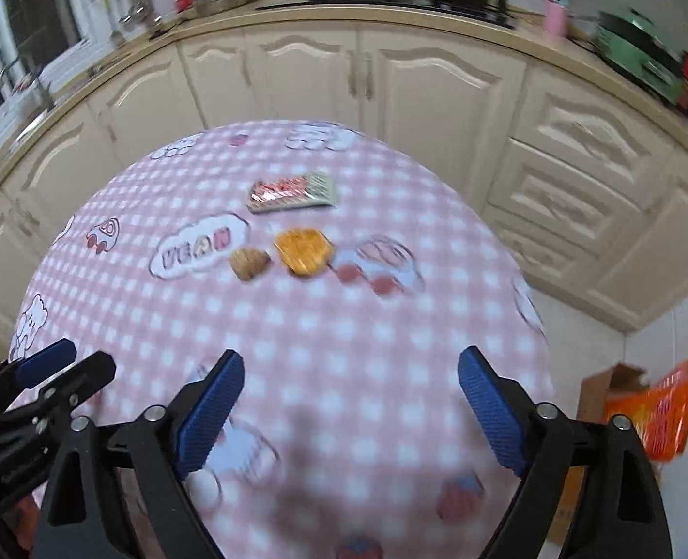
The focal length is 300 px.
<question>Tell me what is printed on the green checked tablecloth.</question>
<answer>The checked tablecloth is pink and white, with cartoon pictures and lettering.</answer>
<question>Range to the surface at (450,331), in inches? Digits only.</question>
<answer>7</answer>
<question>Tell me which of the packet @ (294,192) and the surface at (543,240) sits nearer to the lens.</question>
<answer>packet @ (294,192)</answer>
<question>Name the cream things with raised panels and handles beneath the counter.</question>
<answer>Kitchen cabinets and drawers.</answer>
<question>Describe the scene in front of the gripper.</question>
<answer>A table with a pink and white checked cloth stands in a kitchen, holding a brown nut-like lump, a shiny orange item and a red and pale wrapped packet. Cream cabinets with a counter on top run along behind it. Black gripper fingers with blue pads reach in from the bottom of the view.</answer>
